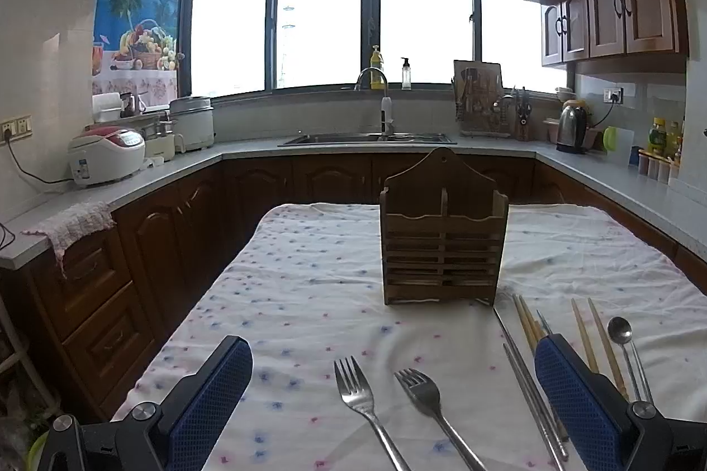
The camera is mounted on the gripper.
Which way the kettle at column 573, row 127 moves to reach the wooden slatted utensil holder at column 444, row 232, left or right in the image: left.
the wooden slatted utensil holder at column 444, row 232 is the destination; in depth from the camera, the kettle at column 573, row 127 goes closer
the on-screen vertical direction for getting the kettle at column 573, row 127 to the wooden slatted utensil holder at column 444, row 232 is down
